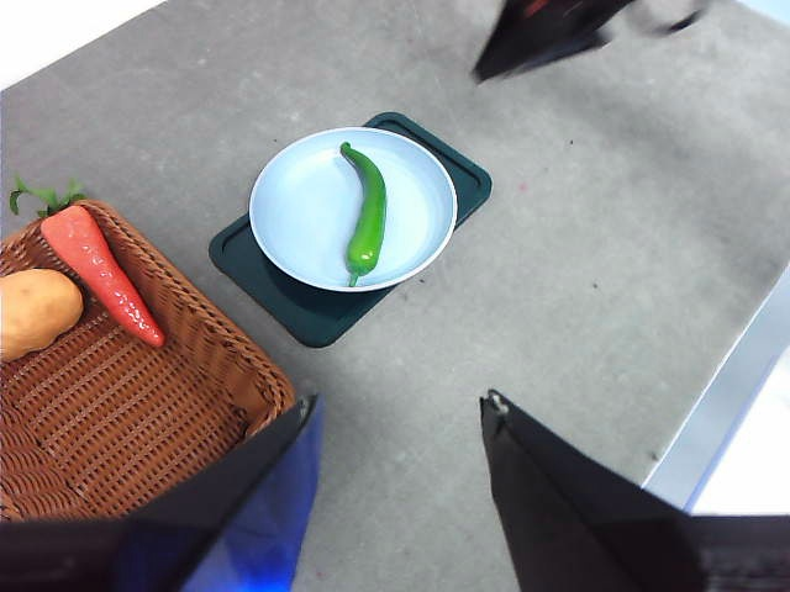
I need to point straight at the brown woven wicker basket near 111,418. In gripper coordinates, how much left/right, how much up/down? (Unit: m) It's 0.234 meters to the left and 0.177 meters down in the gripper's frame.
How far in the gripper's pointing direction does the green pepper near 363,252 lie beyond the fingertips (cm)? About 38.1 centimeters.
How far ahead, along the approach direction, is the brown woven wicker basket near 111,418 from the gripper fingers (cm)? It's 27.3 centimeters.
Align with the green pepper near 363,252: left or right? Left, as far as I can tell.
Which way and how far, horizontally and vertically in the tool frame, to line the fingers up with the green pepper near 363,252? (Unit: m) To center the green pepper near 363,252 on the tool axis, the gripper moves 0.037 meters to the left and 0.069 meters down.
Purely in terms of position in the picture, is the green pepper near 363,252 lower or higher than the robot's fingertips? In the picture, the green pepper near 363,252 appears higher than the robot's fingertips.
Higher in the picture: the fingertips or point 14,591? In the picture, the fingertips appear higher than point 14,591.
